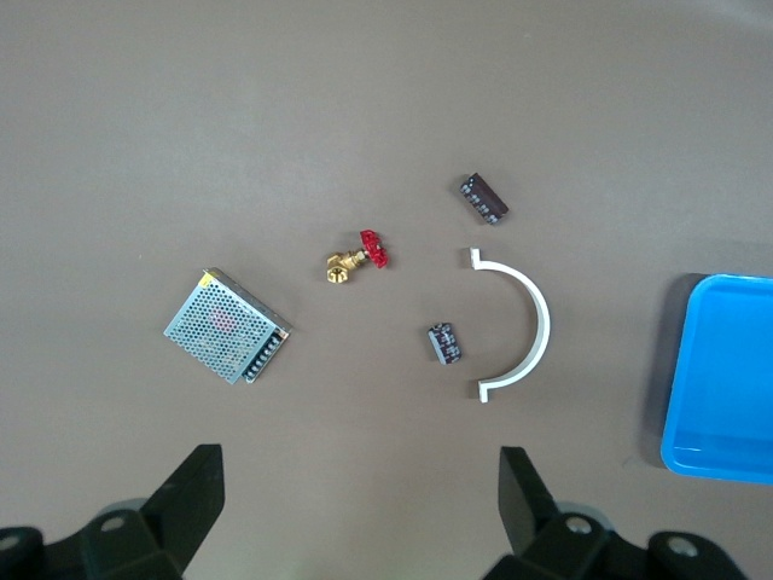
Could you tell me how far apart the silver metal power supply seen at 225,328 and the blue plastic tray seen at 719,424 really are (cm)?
66.3 cm
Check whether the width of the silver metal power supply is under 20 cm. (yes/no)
yes
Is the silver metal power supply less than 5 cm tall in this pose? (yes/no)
yes
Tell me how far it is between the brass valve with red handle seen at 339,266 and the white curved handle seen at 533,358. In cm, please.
27.0 cm
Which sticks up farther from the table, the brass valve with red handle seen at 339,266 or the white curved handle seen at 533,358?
the brass valve with red handle
